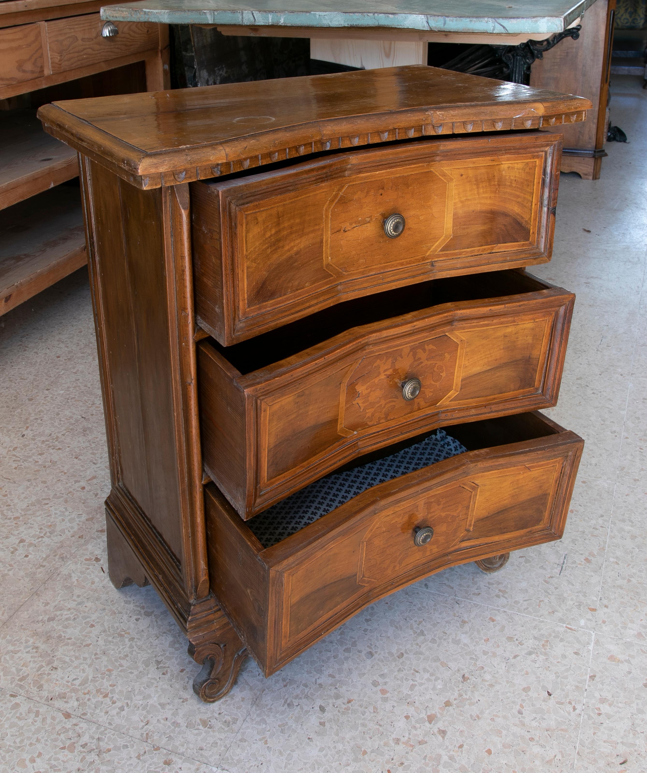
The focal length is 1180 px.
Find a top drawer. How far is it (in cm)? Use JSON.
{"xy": [346, 228], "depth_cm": 147.3}
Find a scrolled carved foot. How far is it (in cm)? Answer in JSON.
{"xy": [217, 665], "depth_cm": 165.4}
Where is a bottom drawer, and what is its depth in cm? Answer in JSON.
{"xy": [388, 530], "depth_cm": 162.6}
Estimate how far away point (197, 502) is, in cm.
156.5
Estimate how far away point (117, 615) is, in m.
1.797
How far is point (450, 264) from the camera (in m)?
1.579
